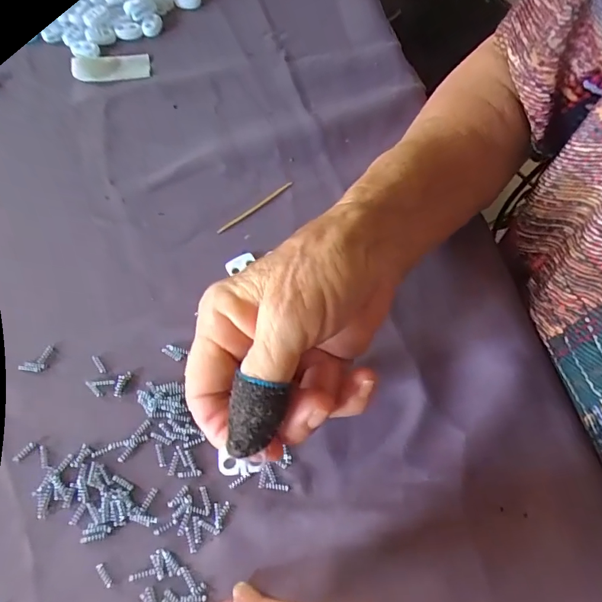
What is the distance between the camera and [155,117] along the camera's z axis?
12.32 inches

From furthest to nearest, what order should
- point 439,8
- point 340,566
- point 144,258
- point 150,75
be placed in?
point 439,8
point 150,75
point 144,258
point 340,566

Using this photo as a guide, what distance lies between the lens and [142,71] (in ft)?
1.097

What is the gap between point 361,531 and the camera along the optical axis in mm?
200

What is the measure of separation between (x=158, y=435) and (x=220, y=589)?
0.078 m

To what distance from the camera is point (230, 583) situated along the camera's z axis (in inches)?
7.85

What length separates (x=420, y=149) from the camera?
221 millimetres

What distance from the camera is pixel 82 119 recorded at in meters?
0.315

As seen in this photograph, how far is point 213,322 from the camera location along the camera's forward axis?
18.2cm

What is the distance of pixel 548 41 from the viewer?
0.692 ft

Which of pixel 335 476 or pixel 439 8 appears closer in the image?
pixel 335 476

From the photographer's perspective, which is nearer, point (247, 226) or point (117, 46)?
point (247, 226)

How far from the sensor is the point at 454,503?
8.07 inches

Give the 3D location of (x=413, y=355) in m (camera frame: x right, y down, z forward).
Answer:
(0.063, 0.030, 0.241)

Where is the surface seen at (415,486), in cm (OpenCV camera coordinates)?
(5.6, 9.0, 20.9)

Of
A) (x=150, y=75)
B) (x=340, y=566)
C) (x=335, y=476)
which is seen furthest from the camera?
(x=150, y=75)

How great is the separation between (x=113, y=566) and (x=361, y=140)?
0.290m

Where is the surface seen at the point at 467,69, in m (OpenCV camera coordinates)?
(0.104, -0.145, 0.271)

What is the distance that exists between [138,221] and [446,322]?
0.204 metres

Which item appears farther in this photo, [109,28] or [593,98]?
[109,28]

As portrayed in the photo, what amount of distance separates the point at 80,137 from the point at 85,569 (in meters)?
0.271

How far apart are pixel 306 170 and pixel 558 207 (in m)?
0.156

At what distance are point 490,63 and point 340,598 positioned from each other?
0.995ft
